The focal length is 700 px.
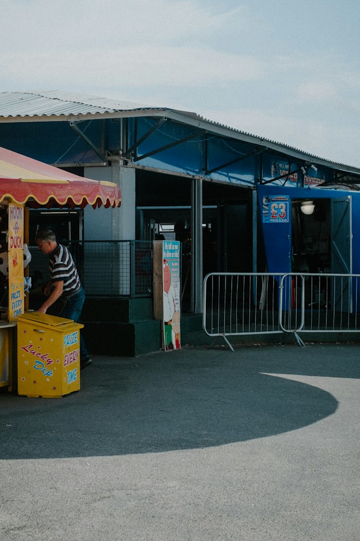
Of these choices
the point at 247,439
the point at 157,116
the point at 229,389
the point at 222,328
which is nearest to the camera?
the point at 247,439

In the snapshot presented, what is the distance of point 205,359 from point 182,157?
165 inches

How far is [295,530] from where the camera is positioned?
413 cm

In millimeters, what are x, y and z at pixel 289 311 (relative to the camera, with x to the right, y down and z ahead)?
(1844, 689, 11769)

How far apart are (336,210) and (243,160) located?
8.13 feet

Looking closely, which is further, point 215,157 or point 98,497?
point 215,157

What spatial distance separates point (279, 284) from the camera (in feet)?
40.4

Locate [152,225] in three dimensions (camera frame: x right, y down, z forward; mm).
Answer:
(-767, -1257, 19247)

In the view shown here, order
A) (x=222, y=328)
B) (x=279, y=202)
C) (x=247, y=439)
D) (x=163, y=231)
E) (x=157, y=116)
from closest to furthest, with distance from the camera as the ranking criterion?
1. (x=247, y=439)
2. (x=157, y=116)
3. (x=222, y=328)
4. (x=279, y=202)
5. (x=163, y=231)

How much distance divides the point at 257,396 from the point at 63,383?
2.14m

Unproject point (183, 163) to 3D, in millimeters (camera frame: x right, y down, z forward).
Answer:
(72, -1990, 12863)

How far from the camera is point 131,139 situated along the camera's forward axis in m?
11.2

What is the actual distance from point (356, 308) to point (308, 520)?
31.5ft

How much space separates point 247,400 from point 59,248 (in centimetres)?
311

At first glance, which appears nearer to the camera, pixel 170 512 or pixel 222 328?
pixel 170 512

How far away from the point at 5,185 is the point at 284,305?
795cm

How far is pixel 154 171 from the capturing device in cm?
1187

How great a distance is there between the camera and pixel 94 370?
9507mm

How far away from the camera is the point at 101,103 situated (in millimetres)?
11973

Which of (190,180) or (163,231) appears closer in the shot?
(190,180)

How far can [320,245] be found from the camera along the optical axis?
16.1m

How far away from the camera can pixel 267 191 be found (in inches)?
587

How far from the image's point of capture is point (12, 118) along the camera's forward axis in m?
10.5
